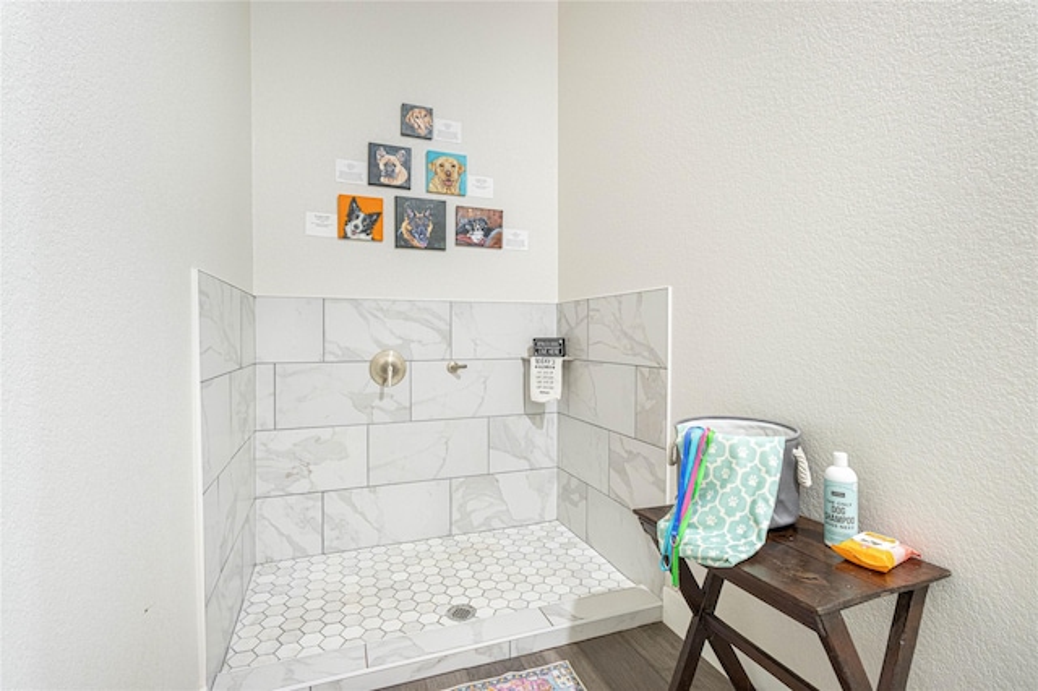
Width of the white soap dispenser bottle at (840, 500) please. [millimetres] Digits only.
72
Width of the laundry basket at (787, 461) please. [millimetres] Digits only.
315
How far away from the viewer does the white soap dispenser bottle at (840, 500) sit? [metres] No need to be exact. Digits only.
1.37
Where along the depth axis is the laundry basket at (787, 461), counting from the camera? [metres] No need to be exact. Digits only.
1.47
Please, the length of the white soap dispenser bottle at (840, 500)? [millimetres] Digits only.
217
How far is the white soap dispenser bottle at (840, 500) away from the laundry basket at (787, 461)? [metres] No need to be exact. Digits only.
0.15
